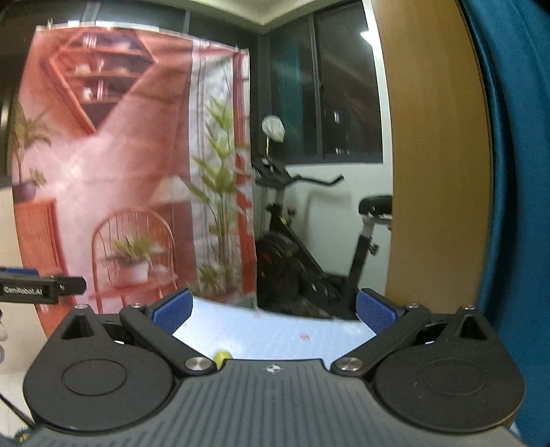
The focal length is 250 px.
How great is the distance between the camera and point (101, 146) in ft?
2.665

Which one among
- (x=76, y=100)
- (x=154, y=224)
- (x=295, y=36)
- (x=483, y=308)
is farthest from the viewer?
(x=295, y=36)

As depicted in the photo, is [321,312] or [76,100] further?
[321,312]

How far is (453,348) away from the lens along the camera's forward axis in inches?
2.06

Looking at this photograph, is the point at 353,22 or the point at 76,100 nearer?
the point at 76,100

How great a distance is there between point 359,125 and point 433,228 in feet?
3.414

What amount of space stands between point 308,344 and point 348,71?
1651mm

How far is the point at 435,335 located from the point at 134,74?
121.4 centimetres

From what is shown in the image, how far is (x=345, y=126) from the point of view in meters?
1.511

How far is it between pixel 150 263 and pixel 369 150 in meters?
1.335

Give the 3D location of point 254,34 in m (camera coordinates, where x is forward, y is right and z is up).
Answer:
(1.974, -0.161, 1.851)

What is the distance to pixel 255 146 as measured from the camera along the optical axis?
72.54 inches

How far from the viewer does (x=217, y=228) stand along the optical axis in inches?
50.34

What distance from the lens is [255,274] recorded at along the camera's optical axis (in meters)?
1.499

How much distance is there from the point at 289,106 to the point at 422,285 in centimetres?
160.7

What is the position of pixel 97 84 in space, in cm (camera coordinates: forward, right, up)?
(73.6, -69.4, 56.7)

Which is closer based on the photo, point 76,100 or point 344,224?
point 76,100

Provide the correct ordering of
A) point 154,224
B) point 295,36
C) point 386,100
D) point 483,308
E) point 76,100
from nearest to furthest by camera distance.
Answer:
point 483,308, point 76,100, point 154,224, point 386,100, point 295,36

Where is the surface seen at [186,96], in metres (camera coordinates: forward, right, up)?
(1.051, -0.399, 0.613)

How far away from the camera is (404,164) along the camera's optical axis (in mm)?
656

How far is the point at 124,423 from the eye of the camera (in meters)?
0.031

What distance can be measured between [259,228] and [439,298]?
123.3 centimetres

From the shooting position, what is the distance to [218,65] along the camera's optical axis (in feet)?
3.782
